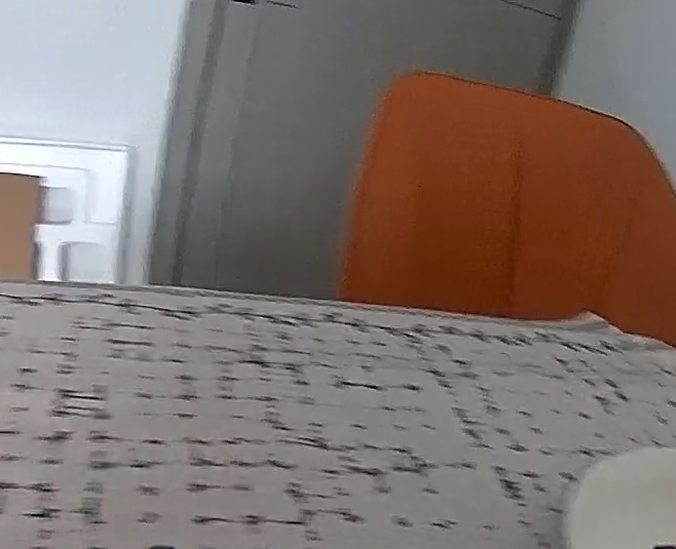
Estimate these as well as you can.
- How far is the surface at 665,43 away from the surface at 188,65? Answer in a sentence.
- The straight-line distance between the surface at 665,43 and the surface at 188,65 is 1.01 m.
- What depth would a depth sensor at the camera report for the surface at 188,65? Answer in a sentence.
- The image puts the surface at 188,65 at a depth of 1.62 m.
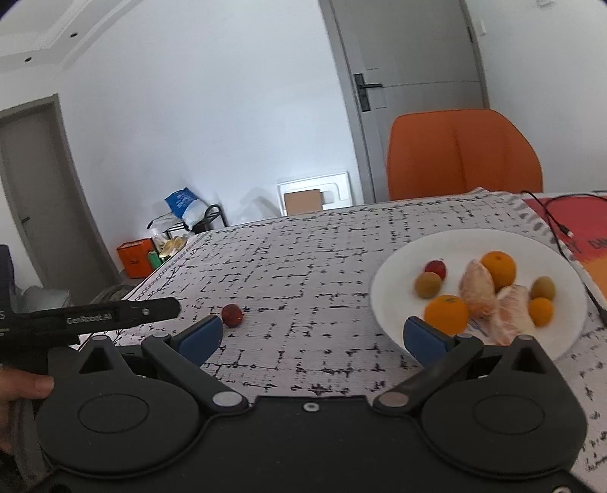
- How far is the surface at 168,51 away from the surface at 315,193? Answer in a sentence.
- The straight-line distance between the surface at 168,51 and the surface at 315,193 is 1.54 m.
- What depth would a depth sensor at the camera report for the surface at 90,242? Answer in a sentence.
- The image puts the surface at 90,242 at a depth of 2.14 m.
